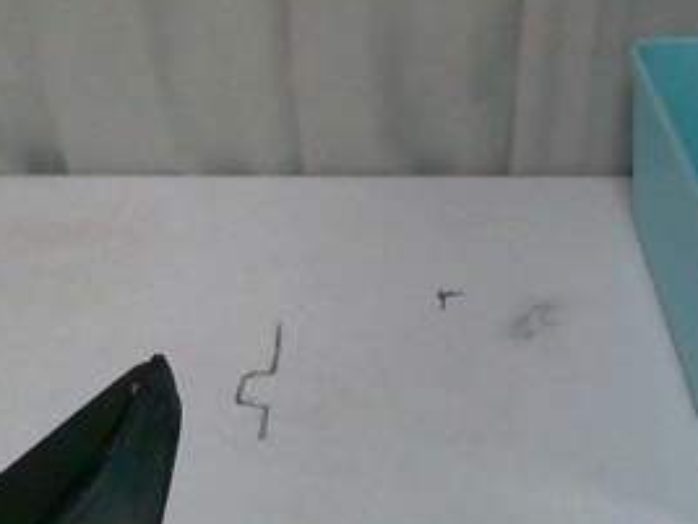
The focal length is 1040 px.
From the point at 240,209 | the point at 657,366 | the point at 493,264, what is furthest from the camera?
the point at 240,209

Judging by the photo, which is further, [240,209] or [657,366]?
[240,209]

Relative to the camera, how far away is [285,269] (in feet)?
1.795

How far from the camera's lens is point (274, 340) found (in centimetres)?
50.5

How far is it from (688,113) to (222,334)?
0.261 m

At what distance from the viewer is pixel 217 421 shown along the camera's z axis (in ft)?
1.531

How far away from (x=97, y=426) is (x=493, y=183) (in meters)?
0.517

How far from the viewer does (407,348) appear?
0.494m

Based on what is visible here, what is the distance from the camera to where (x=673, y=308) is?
467 millimetres

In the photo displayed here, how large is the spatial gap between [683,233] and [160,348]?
247 mm

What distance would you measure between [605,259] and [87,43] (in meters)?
0.293

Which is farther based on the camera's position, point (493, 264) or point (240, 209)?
point (240, 209)

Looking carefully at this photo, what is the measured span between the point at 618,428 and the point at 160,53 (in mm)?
306

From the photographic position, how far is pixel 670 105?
1.713 ft

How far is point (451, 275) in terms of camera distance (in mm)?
533

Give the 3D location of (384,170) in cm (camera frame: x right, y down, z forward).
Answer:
(2.1, -5.4, 60.8)

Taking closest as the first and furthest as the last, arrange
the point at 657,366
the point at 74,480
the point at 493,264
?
the point at 74,480 → the point at 657,366 → the point at 493,264

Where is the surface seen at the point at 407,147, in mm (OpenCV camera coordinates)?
(34, -66, 596)

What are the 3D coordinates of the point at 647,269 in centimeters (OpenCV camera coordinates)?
(15.4, 0.4, 52.5)

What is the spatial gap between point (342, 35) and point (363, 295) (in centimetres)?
13.7

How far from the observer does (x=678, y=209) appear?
43.9 cm

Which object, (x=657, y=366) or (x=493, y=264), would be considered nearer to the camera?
(x=657, y=366)

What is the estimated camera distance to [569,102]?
1.837ft
